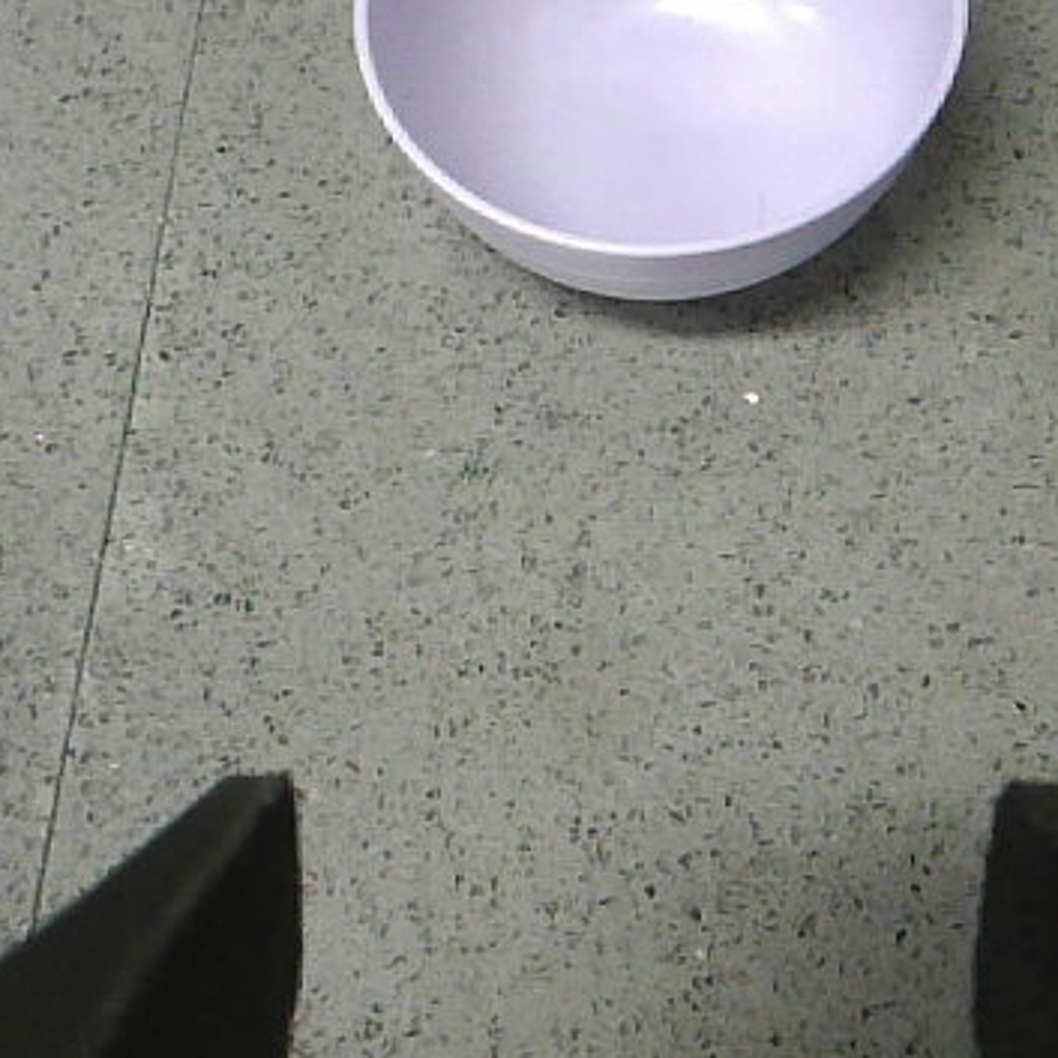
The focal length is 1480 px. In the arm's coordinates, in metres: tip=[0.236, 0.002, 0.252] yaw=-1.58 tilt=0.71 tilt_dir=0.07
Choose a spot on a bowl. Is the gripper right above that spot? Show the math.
Bowl: pixel (657, 61)
Spot straight below the gripper: (689, 977)
Gap right in the image ~ -0.009 m
Gap up in the image ~ 0.220 m
Image right, in the arm's axes = (cos(yaw), sin(yaw)) = (cos(-1.58), sin(-1.58)) = (-0.009, -1.000)
Image up, in the arm's axes = (-sin(yaw), cos(yaw)) = (1.000, -0.009)
Move = gap right * image right + gap up * image up = -0.009 * (-0.009, -1.000) + 0.220 * (1.000, -0.009) = (0.220, 0.007) m
New position = tip + move = (0.236, 0.002) + (0.220, 0.007) = (0.456, 0.009) m
Distance to move = sqrt(0.220**2 + 0.007**2) = 0.220 m
Lined up (within 0.02 m)? 0.220 >= 0.02, so no
